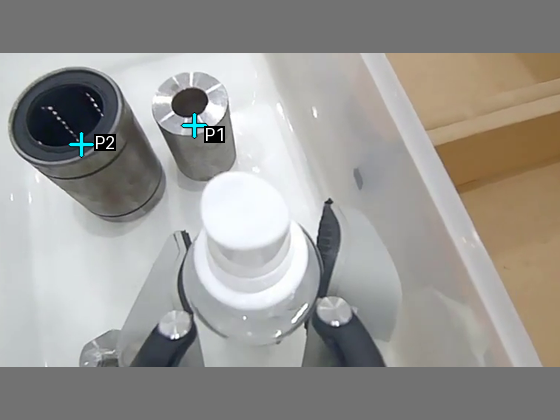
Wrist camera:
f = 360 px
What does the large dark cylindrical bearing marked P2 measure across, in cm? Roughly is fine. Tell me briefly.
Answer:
I'd say 5 cm.
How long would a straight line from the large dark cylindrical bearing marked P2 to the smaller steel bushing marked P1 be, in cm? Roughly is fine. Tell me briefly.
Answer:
5 cm
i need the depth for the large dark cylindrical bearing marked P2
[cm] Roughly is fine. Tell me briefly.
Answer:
15 cm.
